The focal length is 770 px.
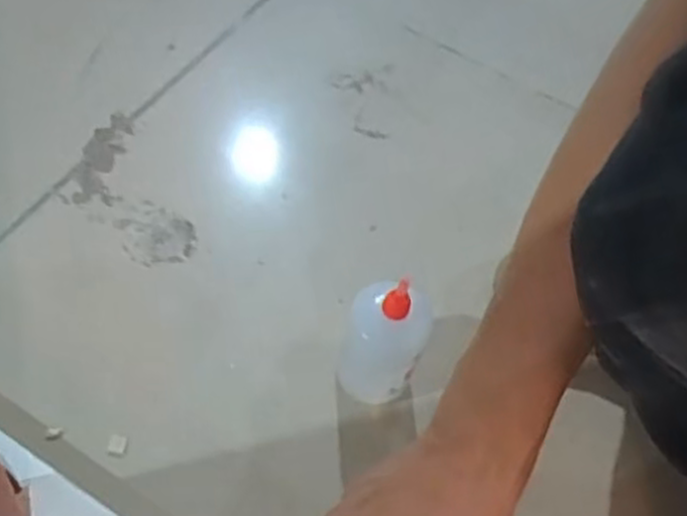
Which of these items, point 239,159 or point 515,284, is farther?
point 239,159

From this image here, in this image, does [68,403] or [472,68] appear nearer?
[68,403]

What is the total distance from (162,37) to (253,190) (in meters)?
0.238

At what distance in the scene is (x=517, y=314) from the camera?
37.9 cm

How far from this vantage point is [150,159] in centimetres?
64.4

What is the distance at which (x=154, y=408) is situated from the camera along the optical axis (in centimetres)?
52.9

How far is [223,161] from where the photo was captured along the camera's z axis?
653 millimetres

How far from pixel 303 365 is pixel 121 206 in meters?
0.202

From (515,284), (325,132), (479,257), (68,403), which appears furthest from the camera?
(325,132)

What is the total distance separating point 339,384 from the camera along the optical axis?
1.813 ft

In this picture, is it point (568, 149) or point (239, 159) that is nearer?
point (568, 149)

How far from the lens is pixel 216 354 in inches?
22.10

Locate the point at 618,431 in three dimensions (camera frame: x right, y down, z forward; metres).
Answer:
(0.189, 0.119, 0.541)

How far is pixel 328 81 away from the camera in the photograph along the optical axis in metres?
0.719

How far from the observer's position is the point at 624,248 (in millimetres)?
229

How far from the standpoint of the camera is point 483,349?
38.1cm

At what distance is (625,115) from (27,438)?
0.410 m

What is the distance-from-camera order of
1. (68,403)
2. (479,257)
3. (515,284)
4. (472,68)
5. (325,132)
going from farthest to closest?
(472,68)
(325,132)
(479,257)
(68,403)
(515,284)

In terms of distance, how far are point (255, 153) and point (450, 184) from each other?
6.65 inches

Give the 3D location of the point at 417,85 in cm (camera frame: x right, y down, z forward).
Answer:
(7.0, -16.2, 72.9)

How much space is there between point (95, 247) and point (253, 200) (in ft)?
0.434

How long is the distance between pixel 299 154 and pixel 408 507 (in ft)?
1.214

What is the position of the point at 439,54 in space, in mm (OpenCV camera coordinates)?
(94, -200, 762)
